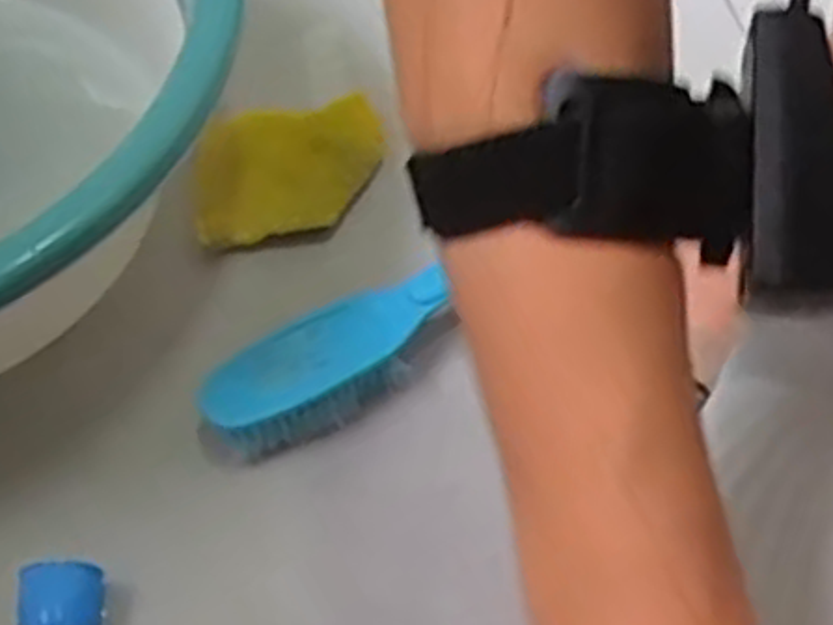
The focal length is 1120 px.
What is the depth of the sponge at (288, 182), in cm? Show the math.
Endpoints: (191, 186), (385, 153)
Real span: about 9.9 cm
Span in the image = sqrt((385 - 191)^2 + (186 - 153)^2) = 197 px
Distance from the camera = focal length * real span / span in the image = 1120 * 9.9 / 197 = 56.3 cm
